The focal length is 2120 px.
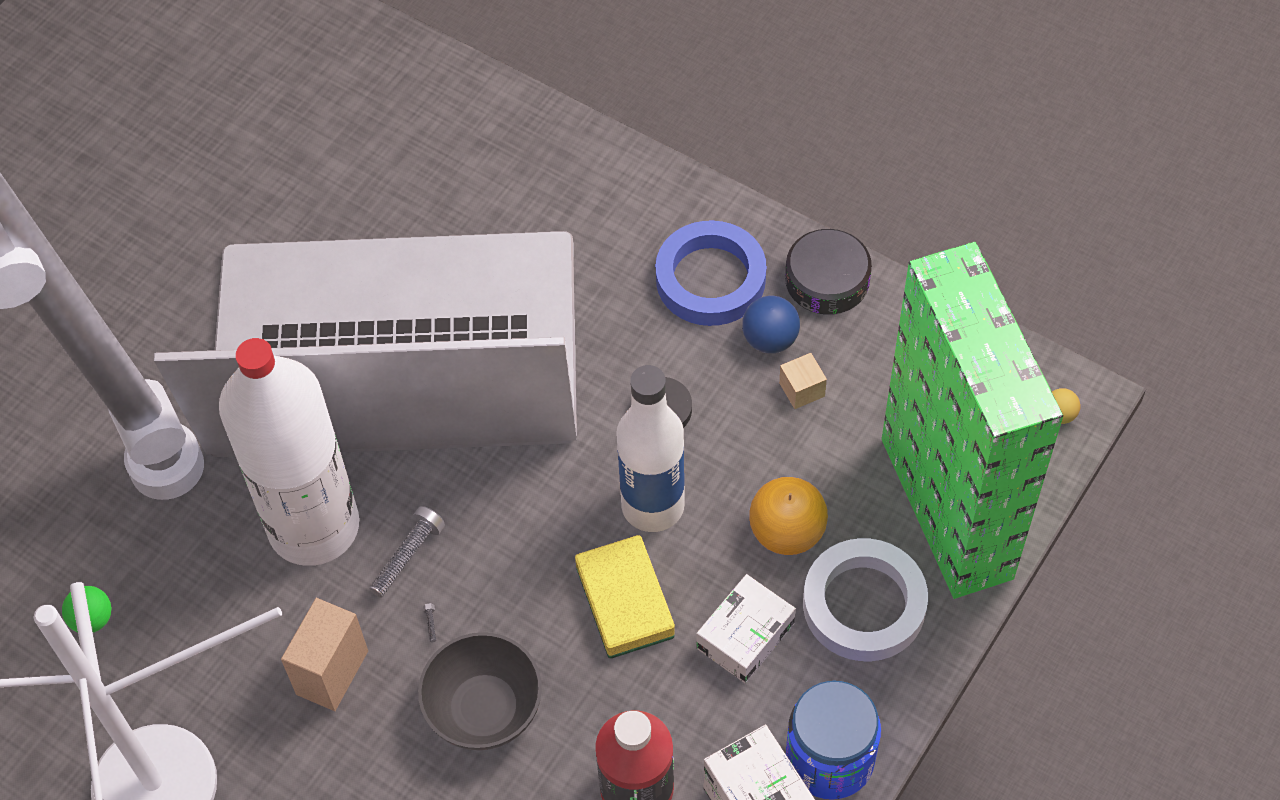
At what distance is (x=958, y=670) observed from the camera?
1924mm

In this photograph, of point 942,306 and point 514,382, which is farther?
point 514,382

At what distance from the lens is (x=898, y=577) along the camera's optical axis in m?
1.96

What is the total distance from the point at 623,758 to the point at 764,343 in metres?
0.48

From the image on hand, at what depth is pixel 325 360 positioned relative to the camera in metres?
1.85

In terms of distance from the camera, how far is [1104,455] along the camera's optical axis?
6.668 ft

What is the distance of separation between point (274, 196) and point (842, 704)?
827 mm

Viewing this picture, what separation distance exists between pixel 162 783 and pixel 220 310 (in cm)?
49.5

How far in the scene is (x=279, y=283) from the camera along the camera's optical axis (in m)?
2.14

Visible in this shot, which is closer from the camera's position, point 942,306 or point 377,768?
point 942,306

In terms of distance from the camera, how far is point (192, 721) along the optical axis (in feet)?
6.29

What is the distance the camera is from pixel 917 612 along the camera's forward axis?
1928mm

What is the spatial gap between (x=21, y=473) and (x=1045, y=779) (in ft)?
4.09

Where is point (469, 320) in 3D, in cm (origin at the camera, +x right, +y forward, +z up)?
(-16.9, 210.9, 7.9)

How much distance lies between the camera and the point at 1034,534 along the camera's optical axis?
1991 mm

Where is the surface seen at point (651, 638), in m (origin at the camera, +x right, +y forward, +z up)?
(0.010, 1.928, -0.217)

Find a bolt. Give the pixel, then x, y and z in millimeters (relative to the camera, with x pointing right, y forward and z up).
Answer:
[430, 621], at (-193, 1952, -204)

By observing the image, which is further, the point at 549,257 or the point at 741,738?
the point at 549,257
